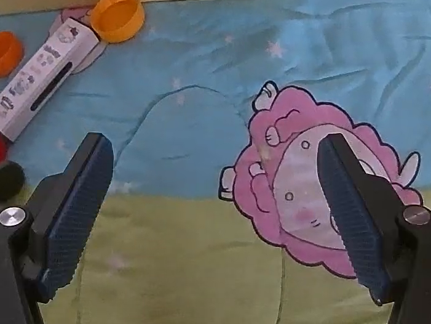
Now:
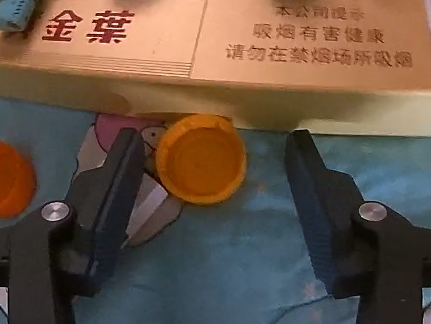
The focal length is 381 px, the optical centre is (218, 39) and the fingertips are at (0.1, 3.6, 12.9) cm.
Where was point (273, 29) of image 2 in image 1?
out of view
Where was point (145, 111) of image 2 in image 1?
out of view
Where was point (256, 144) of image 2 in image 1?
[154, 8]
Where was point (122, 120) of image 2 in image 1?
[77, 8]
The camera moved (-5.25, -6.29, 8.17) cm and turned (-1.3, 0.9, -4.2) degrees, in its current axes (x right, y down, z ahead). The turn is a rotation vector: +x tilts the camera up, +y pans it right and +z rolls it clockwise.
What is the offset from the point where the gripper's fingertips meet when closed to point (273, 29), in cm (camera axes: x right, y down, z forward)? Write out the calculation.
Same point in image 1: out of view, so can't triangulate
Depth by eye ≈ 16.1 cm
Right of the camera = (x − centre x) × depth ÷ focal length = (273 − 218) × 16.1 ÷ 381 = 2.3 cm
Down from the camera = (y − centre y) × depth ÷ focal length = (29 − 39) × 16.1 ÷ 381 = -0.4 cm
Offset = (right, down, depth) − fingertips = (2.3, -0.4, 16.1) − (0.1, 3.6, 12.9) = (2.2, -4.0, 3.2) cm
Between the fingers? no
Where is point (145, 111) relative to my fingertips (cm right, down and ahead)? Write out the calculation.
Same point in image 1: out of view, so can't triangulate
Depth by eye ≈ 13.7 cm
Right of the camera = (x − centre x) × depth ÷ focal length = (145 − 218) × 13.7 ÷ 381 = -2.6 cm
Down from the camera = (y − centre y) × depth ÷ focal length = (111 − 39) × 13.7 ÷ 381 = 2.6 cm
Offset = (right, down, depth) − fingertips = (-2.6, 2.6, 13.7) − (0.1, 3.6, 12.9) = (-2.7, -1.0, 0.8) cm
Between the fingers? maybe
